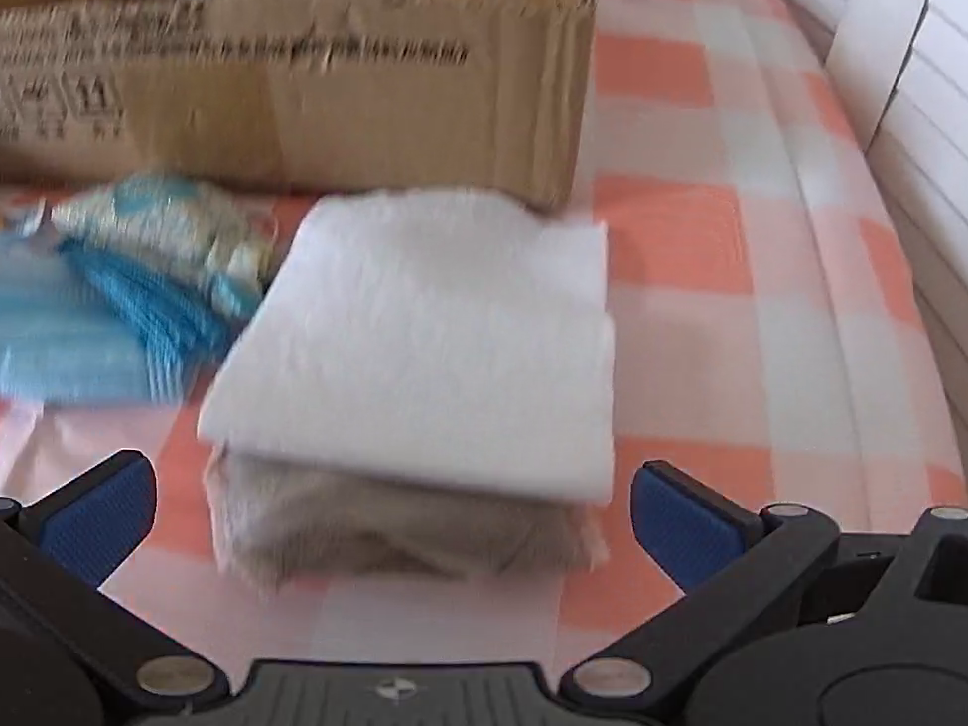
closer to camera (the white towel at 429,338 vs the grey cloth at 285,521) = grey cloth
the white towel at 429,338_width (m) = 0.094
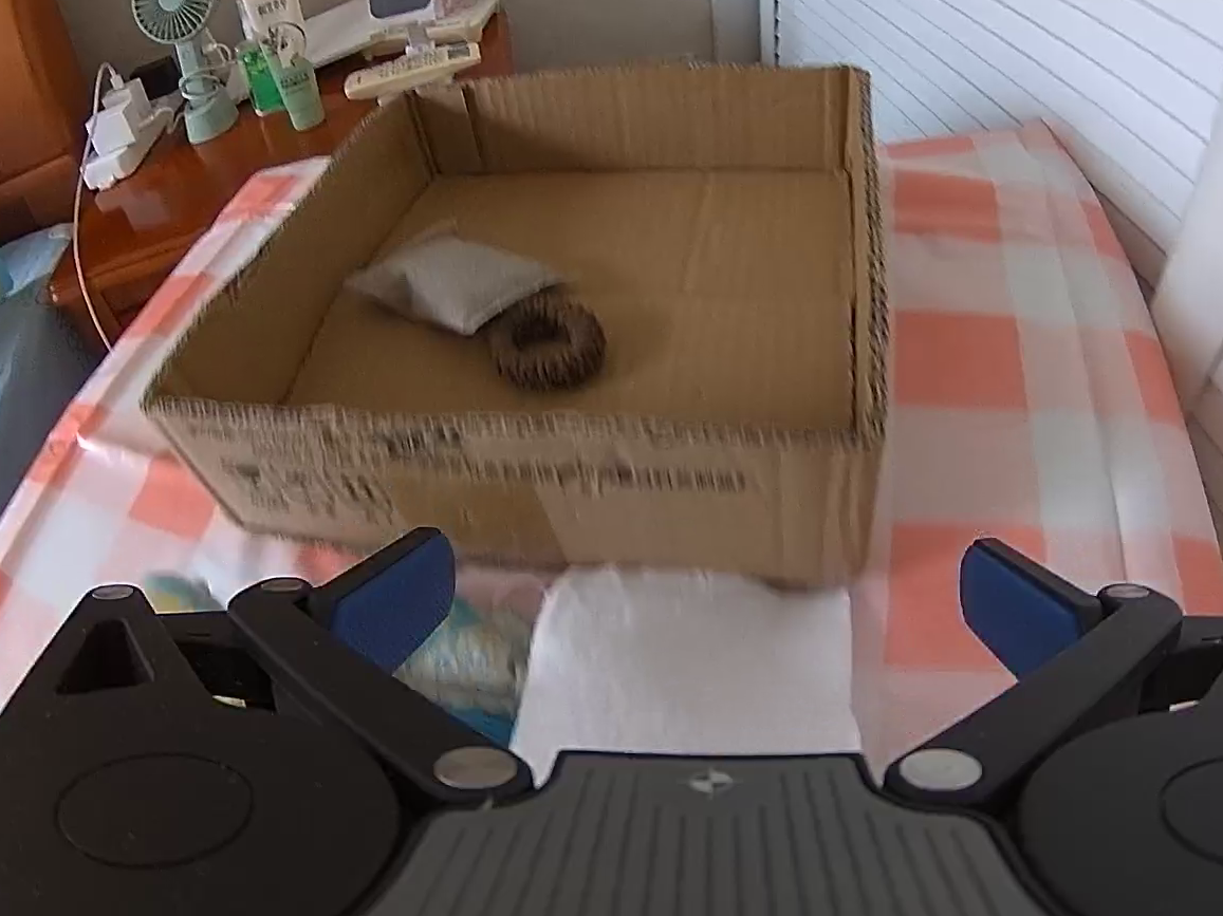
closer to camera (the grey cloth at 458,284 vs the cardboard box at 704,207) = grey cloth
the brown scrunchie at 545,341_width (m) = 0.044
